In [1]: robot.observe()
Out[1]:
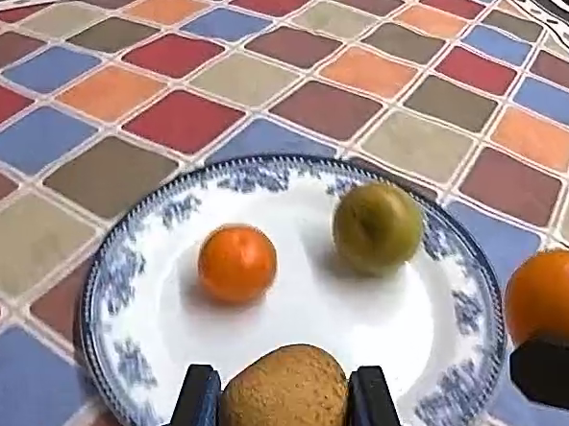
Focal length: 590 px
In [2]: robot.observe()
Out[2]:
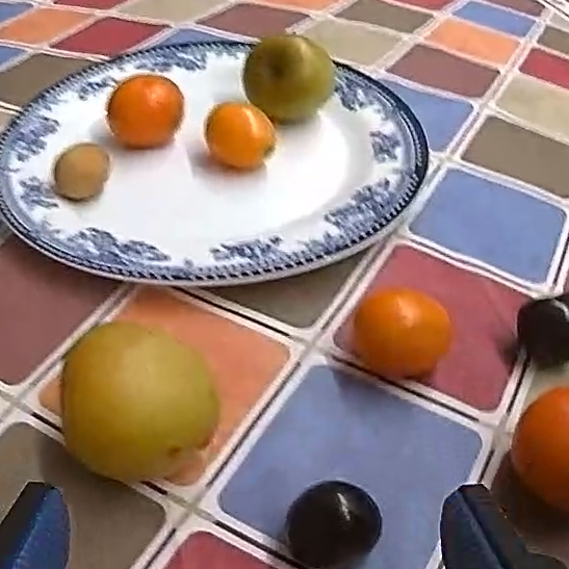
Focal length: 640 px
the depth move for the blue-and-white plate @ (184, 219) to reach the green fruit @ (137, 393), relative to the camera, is closer
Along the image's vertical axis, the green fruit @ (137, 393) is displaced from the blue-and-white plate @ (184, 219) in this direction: down.
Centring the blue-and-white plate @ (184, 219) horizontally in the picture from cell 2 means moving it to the right.
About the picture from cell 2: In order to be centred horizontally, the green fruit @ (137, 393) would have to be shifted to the right.
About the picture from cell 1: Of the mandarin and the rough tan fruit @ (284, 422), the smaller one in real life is the rough tan fruit.
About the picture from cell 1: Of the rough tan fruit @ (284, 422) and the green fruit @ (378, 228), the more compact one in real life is the rough tan fruit.
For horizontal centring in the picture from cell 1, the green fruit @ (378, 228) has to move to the left.
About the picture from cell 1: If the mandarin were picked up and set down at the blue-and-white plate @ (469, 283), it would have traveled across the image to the right.
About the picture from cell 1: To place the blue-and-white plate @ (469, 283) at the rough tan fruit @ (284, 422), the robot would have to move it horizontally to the left in the image.
